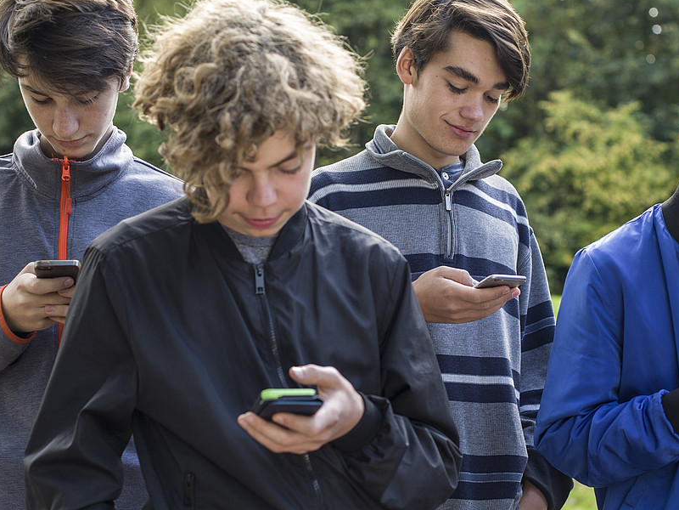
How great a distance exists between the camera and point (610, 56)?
16421 millimetres

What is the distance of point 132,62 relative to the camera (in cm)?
241

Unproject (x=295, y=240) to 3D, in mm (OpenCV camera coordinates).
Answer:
(-79, -27, 1779)

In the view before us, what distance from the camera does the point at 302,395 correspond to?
1.52 metres

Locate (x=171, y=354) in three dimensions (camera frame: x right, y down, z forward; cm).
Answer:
(-28, 17, 168)

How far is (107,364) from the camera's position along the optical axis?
1701 millimetres

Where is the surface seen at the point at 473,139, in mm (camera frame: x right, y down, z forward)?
(344, -295, 2472)

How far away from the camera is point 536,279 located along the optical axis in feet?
8.86

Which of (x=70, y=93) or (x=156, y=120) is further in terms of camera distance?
(x=70, y=93)

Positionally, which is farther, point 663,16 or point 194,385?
point 663,16

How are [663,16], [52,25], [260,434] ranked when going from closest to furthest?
[260,434] → [52,25] → [663,16]

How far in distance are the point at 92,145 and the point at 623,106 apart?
13624 millimetres

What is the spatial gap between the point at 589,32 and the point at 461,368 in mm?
15632

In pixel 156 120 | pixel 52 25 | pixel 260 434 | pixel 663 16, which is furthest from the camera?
pixel 663 16

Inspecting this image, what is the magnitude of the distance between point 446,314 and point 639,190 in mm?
12941

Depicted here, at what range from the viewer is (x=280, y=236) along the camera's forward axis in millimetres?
1771

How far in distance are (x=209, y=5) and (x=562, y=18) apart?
15.9m

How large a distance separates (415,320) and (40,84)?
41.6 inches

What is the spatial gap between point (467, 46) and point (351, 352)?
105 centimetres

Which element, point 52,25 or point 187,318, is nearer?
point 187,318

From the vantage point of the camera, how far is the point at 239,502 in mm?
1646

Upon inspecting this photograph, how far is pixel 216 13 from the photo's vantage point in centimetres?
174

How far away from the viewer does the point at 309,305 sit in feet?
5.72
